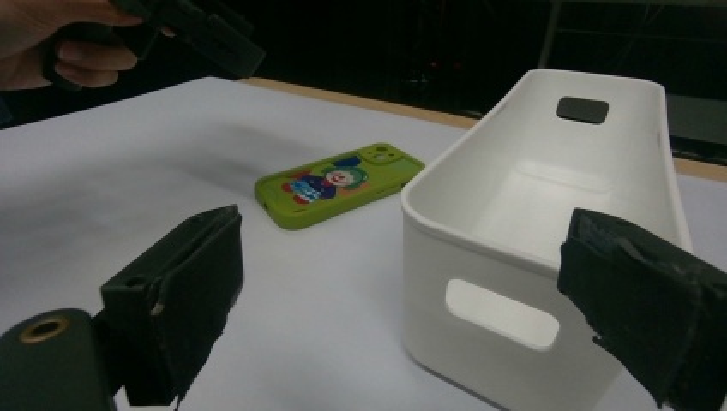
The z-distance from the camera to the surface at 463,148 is 7.8 in.
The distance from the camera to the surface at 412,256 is 5.9 in.
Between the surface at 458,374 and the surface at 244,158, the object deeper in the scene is the surface at 244,158.
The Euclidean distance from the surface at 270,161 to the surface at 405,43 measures 62.0 in.
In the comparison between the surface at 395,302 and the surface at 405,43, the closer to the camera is the surface at 395,302.
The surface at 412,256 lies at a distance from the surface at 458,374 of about 2.6 in.
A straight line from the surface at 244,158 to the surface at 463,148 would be 10.6 in long.
